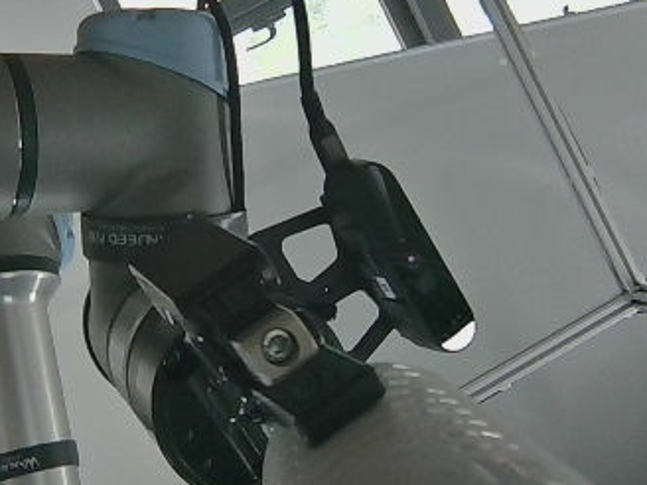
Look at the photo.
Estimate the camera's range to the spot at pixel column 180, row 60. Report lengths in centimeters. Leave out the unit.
46.6

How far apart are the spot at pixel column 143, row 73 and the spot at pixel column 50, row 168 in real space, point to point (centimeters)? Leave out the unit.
7.1

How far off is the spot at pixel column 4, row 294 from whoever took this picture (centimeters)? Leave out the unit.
56.4

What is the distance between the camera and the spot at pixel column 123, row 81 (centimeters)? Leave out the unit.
44.9

